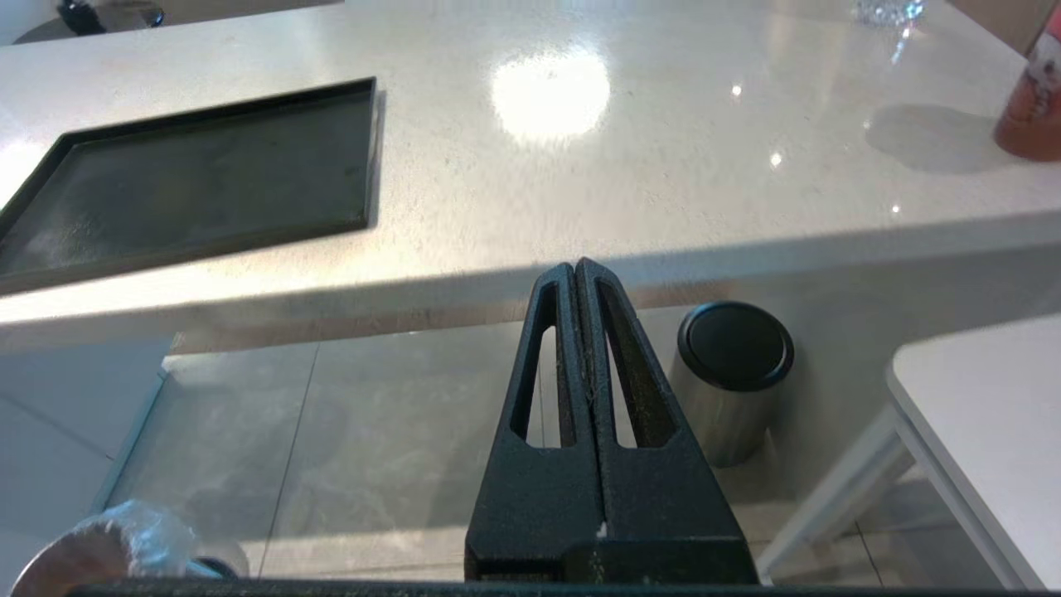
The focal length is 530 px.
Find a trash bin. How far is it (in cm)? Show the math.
Pixel: (734, 355)
Edge pixels: (673, 362), (776, 402)
Span in pixels = sqrt((776 - 673)^2 + (402 - 362)^2) = 110 px
True span ≈ 18.5 cm
Depth = focal length * true span / span in pixels = 530 * 18.5 / 110 = 89.1 cm
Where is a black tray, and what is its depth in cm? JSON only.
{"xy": [237, 177], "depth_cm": 50.1}
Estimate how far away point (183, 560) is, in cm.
85.0
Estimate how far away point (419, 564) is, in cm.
101.0
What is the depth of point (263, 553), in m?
1.05
